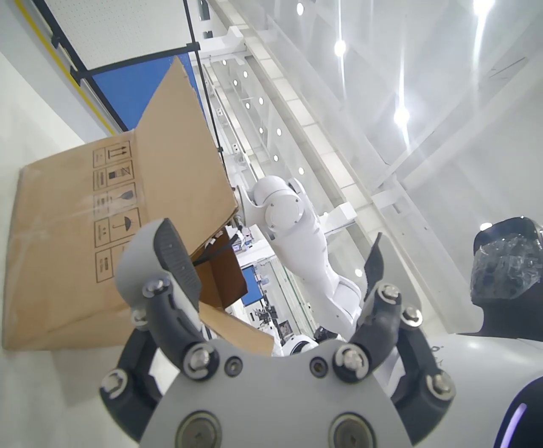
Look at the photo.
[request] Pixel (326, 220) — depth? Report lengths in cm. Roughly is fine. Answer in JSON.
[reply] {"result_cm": 766}
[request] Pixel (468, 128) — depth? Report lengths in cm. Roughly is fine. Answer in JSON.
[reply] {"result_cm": 458}
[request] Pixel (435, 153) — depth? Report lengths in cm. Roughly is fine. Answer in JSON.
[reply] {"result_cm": 544}
